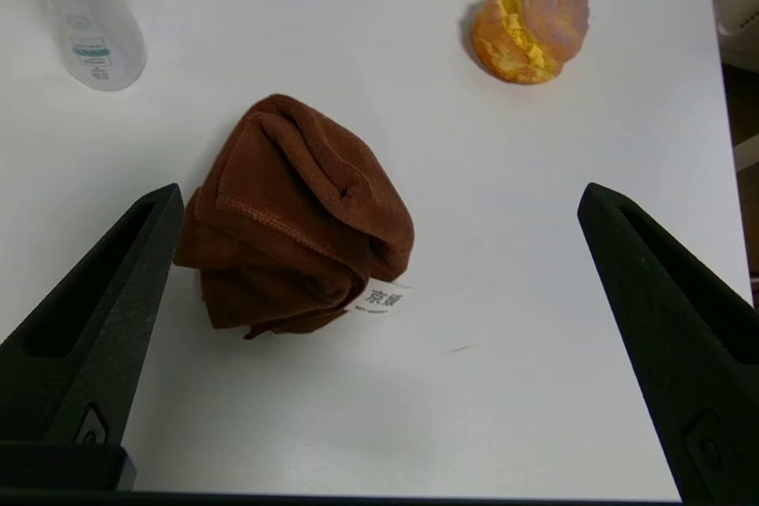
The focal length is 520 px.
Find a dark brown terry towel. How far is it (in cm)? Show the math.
Position in the image: (296, 229)
Edge pixels: (229, 138), (340, 315)
Apparent span = √((340 − 229)² + (315 − 138)²) = 209 px
True span ≈ 10.5 cm
Distance = focal length × true span / apparent span = 520 × 10.5 / 209 = 26.1 cm
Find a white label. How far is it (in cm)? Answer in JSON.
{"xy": [381, 297], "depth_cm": 28.3}
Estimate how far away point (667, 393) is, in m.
0.09
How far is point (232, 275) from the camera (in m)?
0.26
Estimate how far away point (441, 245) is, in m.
0.33
